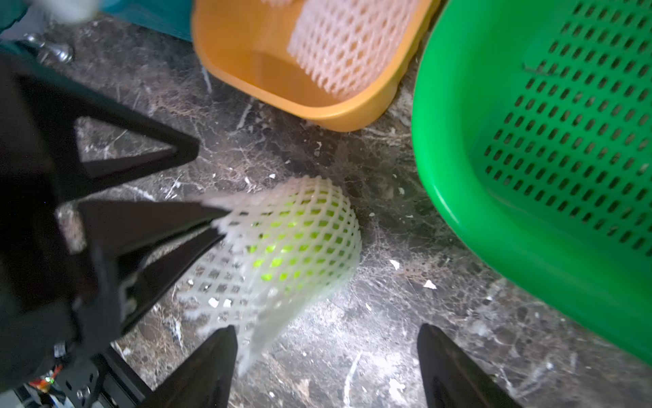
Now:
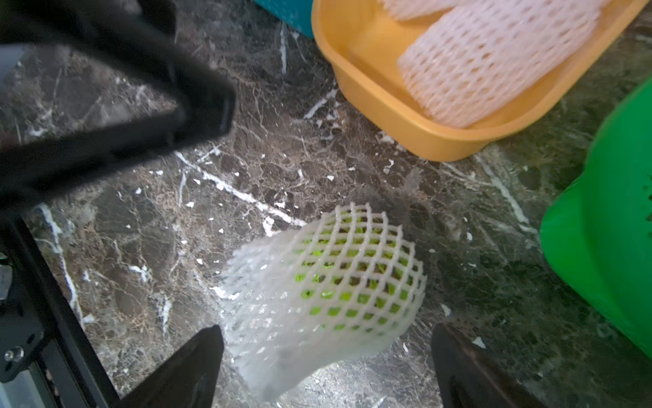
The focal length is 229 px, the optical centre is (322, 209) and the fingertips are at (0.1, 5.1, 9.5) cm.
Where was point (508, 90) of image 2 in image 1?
[384, 44]
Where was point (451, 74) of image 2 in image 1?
[327, 49]
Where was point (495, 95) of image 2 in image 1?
[374, 55]
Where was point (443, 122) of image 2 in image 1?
[341, 94]
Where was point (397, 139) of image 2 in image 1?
[317, 122]
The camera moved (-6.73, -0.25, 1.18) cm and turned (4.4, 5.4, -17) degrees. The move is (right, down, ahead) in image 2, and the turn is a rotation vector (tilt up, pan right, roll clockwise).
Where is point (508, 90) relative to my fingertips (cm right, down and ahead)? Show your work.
In image 1: (384, 44)
Lens distortion: small
Without the rotation = (384, 44) rotated by (-4.4, -5.4, 17) degrees = (399, 93)
Shift in x = 399 - 508 = -109 px
Pixels from centre = 399 - 322 = 77 px
Depth = (focal length × move right - pixels from centre × move ahead) / shift = (229 × (-6.73) - 77 × 1.18) / (-109) = (-1541.17 - 90.86) / (-109) = -1632.03 / (-109) = 15.0 cm
Right of the camera ≈ 12.2 cm
Down from the camera ≈ -7.3 cm
From the fingertips = (right, down, depth) - fingertips = (12.2, -7.3, 15.0) - (0.1, 5.1, 9.5) = (12.1, -12.4, 5.5) cm
Between the fingers? no
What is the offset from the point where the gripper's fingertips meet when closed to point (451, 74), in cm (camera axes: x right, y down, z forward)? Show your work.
In image 1: (327, 49)
Lens distortion: small
Without the rotation = (327, 49) rotated by (-4.4, -5.4, 17) degrees = (348, 79)
Shift in x = 348 - 451 = -103 px
Pixels from centre = 348 - 322 = 26 px
Depth = (focal length × move right - pixels from centre × move ahead) / shift = (229 × (-6.73) - 26 × 1.18) / (-103) = (-1541.17 - 30.68) / (-103) = -1571.85 / (-103) = 15.3 cm
Right of the camera ≈ 8.7 cm
Down from the camera ≈ -8.5 cm
From the fingertips = (right, down, depth) - fingertips = (8.7, -8.5, 15.3) - (0.1, 5.1, 9.5) = (8.6, -13.6, 5.8) cm
Between the fingers? no
